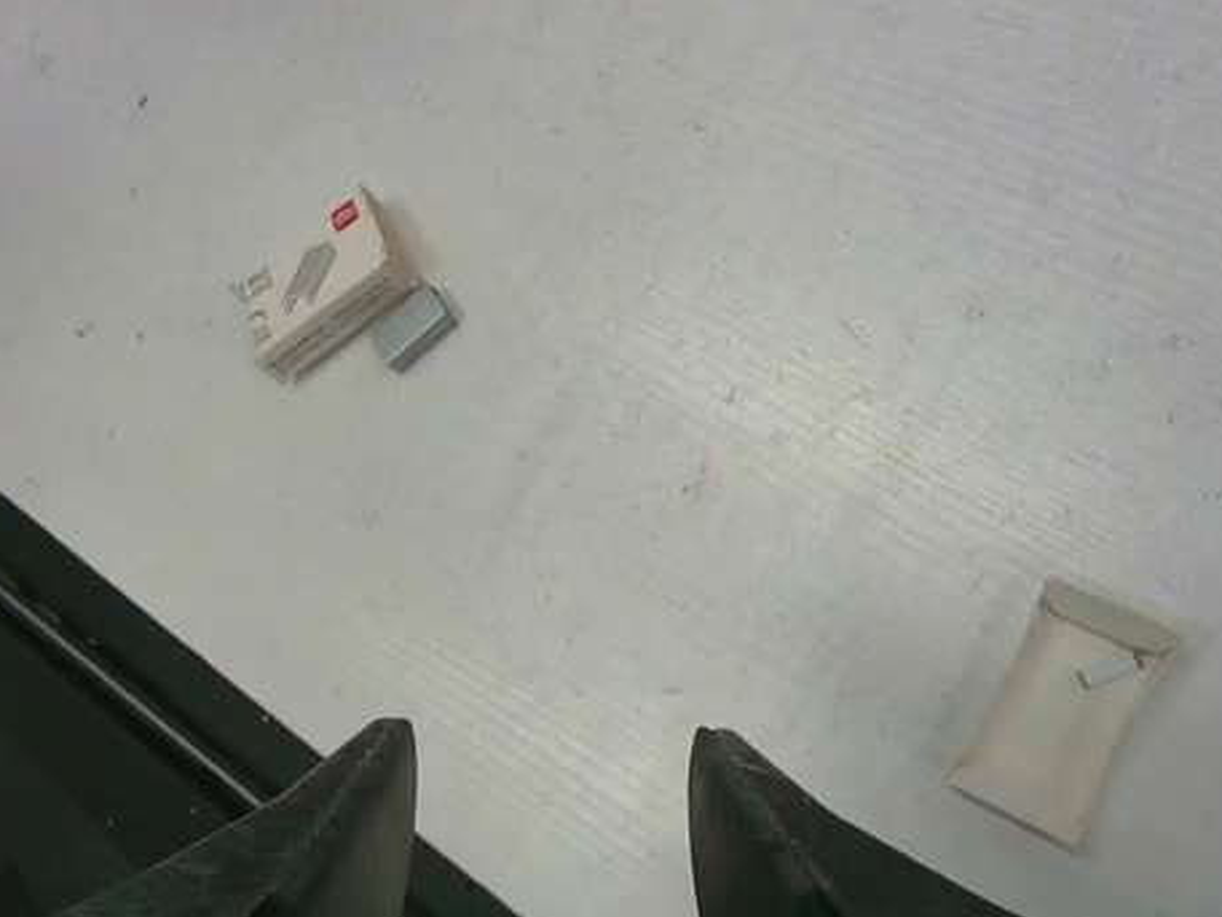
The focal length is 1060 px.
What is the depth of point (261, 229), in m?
0.34
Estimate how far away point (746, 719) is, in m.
0.27
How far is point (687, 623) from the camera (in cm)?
27.5
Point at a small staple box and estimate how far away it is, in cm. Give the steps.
Location: (347, 274)
Edge pixels: (253, 340), (393, 231)
Apparent size = √((393 − 253)² + (340 − 231)²) = 177 px
Physical size ≈ 5.2 cm
Depth = focal length × physical size ÷ apparent size = 1060 × 5.2 ÷ 177 = 31.1 cm
